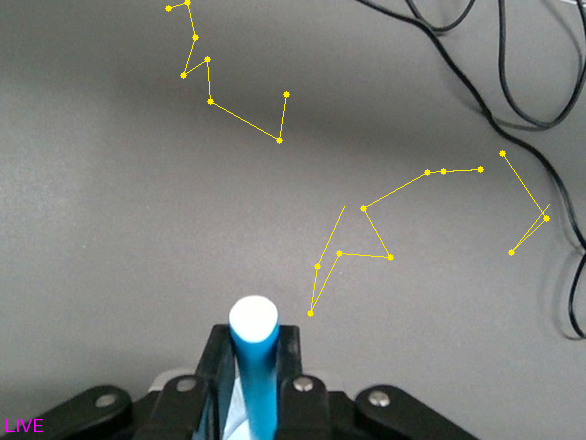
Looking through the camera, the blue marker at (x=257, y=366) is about 5.8 inches away.
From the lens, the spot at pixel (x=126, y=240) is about 12.1 inches away.
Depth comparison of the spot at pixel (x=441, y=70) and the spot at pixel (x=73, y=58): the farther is the spot at pixel (x=441, y=70).
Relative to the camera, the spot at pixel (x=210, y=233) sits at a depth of 12.6 inches.
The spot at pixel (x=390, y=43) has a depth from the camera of 15.0 inches.
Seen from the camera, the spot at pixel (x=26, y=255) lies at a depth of 11.5 inches.
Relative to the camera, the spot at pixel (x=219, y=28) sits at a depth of 13.8 inches.
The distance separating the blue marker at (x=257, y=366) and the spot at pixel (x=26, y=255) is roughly 8.7 inches.
